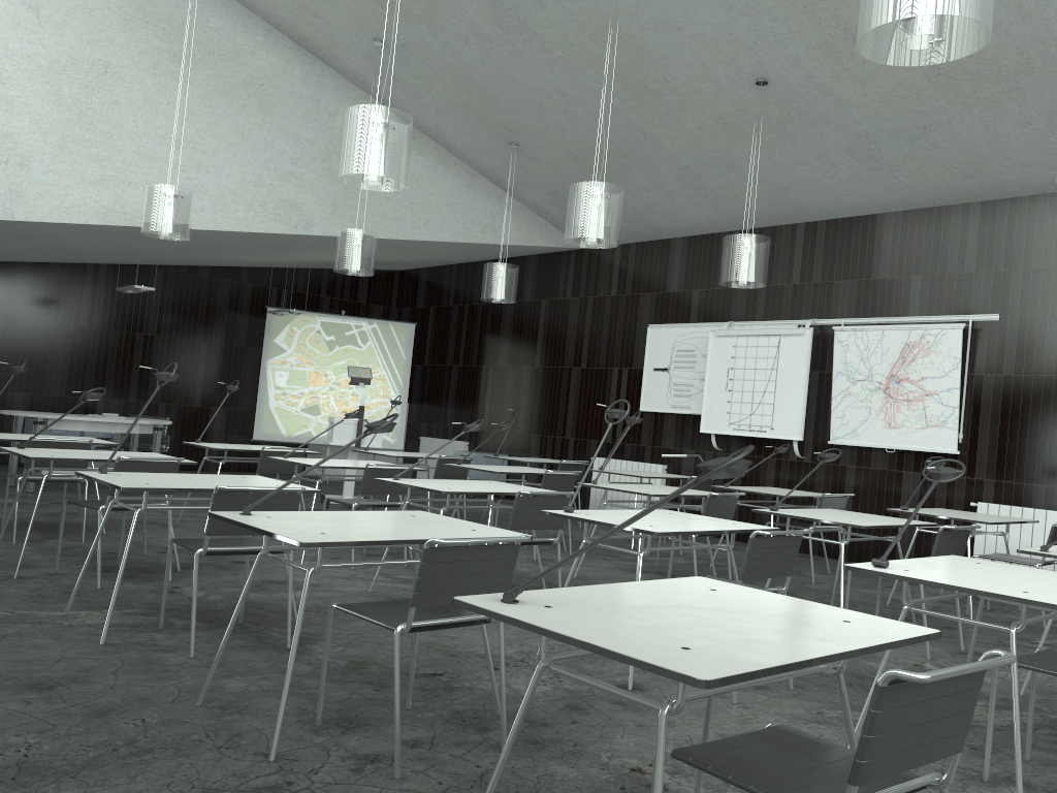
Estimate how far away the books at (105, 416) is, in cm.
923.5
